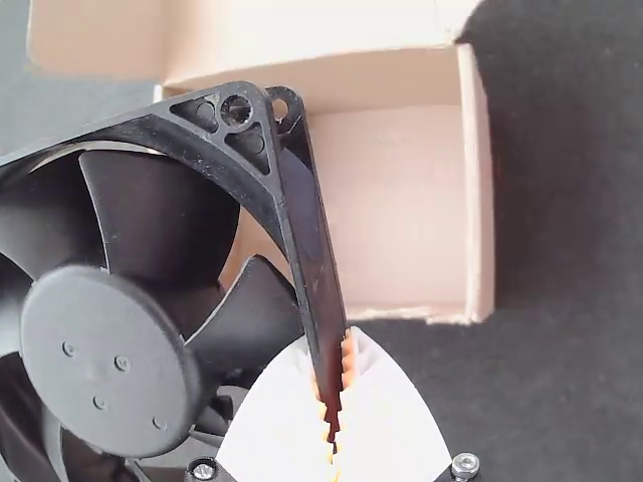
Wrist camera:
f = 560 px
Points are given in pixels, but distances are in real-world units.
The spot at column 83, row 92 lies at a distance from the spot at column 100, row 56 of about 21.8 cm.
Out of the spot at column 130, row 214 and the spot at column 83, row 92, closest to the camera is the spot at column 130, row 214.
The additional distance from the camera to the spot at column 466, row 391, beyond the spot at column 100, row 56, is 5.6 cm.
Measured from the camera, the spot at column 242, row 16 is 27.8 cm away.
